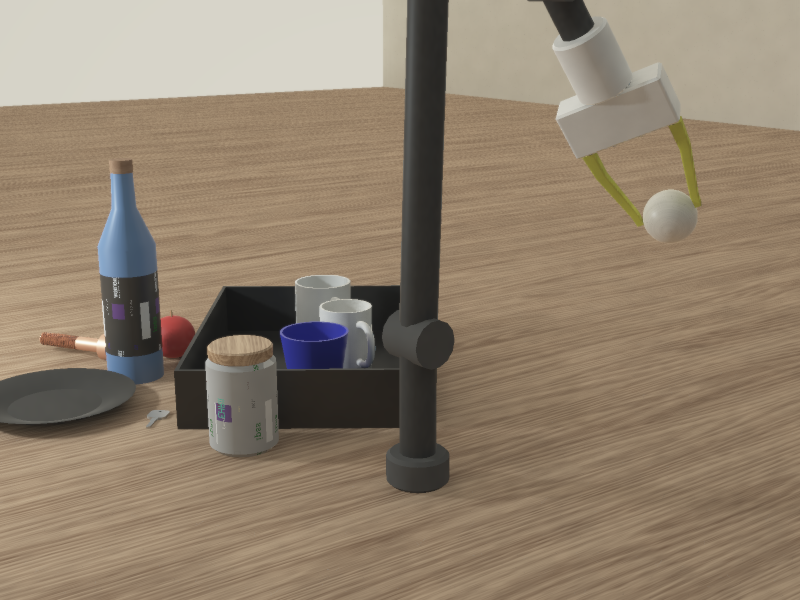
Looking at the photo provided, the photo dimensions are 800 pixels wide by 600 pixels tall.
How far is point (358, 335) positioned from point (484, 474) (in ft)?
1.14

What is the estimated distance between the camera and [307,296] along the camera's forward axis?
1539 mm

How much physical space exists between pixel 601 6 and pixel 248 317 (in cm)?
396.4

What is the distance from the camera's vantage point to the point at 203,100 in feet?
19.10

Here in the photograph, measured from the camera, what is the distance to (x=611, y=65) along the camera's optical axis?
3.921 ft

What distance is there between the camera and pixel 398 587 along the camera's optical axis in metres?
0.94

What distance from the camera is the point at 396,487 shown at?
3.682 ft

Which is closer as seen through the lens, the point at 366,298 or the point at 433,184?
the point at 433,184

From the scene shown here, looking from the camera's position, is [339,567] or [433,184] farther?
[433,184]

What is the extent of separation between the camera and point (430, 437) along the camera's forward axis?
111.9 cm

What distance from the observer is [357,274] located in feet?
6.67

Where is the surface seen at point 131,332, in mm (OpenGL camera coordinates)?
(-360, -44, -1423)

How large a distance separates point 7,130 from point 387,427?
3629 mm

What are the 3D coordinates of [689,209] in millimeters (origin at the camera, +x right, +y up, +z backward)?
(354, 111, -1297)

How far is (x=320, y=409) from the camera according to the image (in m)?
1.28

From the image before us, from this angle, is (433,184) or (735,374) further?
(735,374)

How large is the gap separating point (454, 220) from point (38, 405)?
1366mm
